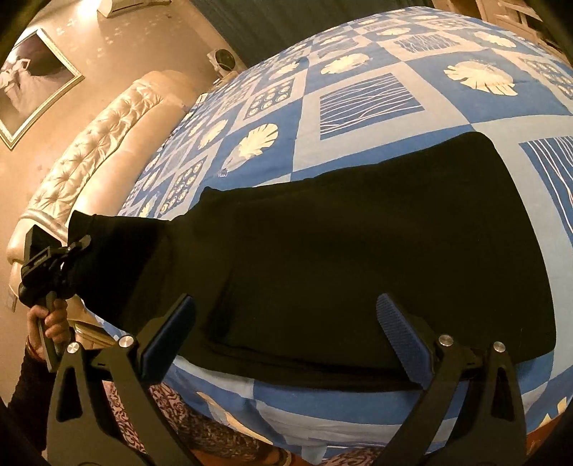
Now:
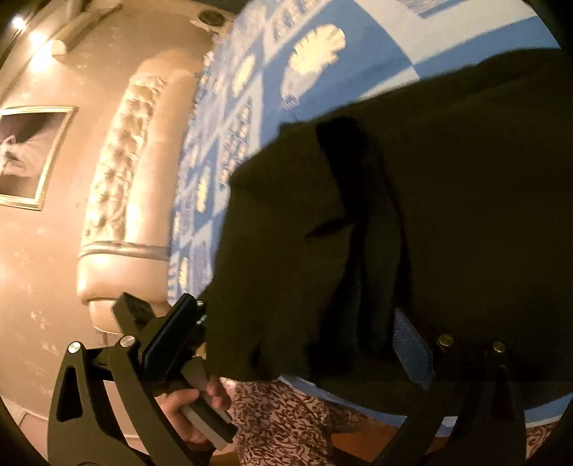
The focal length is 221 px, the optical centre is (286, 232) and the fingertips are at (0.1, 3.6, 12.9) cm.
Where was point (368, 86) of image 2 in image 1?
[262, 180]
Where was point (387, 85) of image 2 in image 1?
[270, 182]
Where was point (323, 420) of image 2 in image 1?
[181, 420]
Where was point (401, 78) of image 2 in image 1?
[280, 179]
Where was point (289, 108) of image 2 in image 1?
[219, 177]
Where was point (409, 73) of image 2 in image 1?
[287, 177]
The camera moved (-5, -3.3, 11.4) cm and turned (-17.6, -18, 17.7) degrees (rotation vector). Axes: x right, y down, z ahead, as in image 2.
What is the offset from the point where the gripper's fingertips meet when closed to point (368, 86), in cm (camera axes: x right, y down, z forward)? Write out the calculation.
Match in image 1: (262, 180)
Lens distortion: too large to triangulate
Depth by eye ≈ 15.2 cm
Right of the camera ≈ 7.1 cm
Down from the camera ≈ -12.7 cm
From the fingertips = (right, down, depth) - fingertips = (7.1, -12.7, 15.2) - (0.1, 3.6, 12.9) = (7.0, -16.3, 2.3) cm
Between the fingers? no
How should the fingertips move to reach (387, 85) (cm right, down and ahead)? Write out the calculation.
Match in image 1: (270, 182)
Lens distortion: too large to triangulate
Depth by eye ≈ 13.6 cm
Right of the camera ≈ 8.2 cm
Down from the camera ≈ -11.9 cm
From the fingertips = (right, down, depth) - fingertips = (8.2, -11.9, 13.6) - (0.1, 3.6, 12.9) = (8.1, -15.5, 0.7) cm
Between the fingers? no
